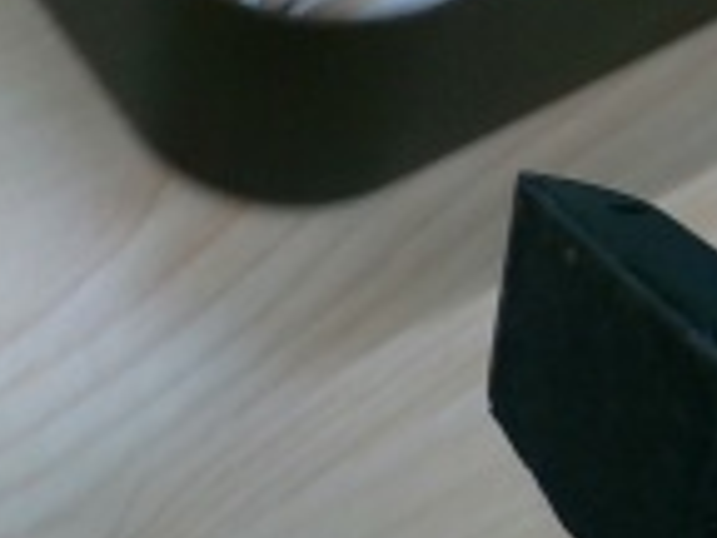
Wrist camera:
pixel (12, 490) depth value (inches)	7.9
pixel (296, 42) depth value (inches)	8.1
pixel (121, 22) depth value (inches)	8.9
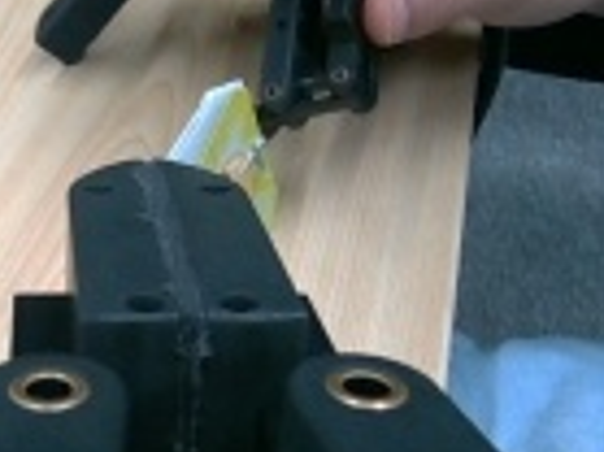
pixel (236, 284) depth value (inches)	3.8
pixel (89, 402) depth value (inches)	2.9
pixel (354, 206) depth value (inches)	13.7
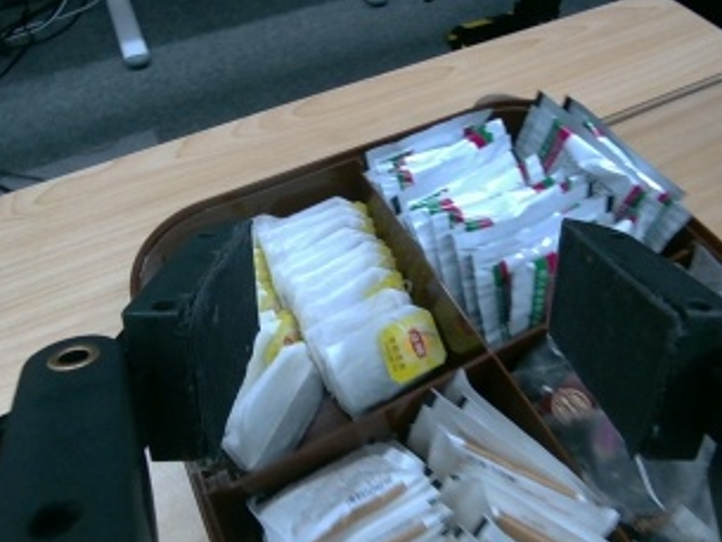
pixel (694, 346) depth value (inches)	2.8
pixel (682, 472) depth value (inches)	7.0
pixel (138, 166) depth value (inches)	13.8
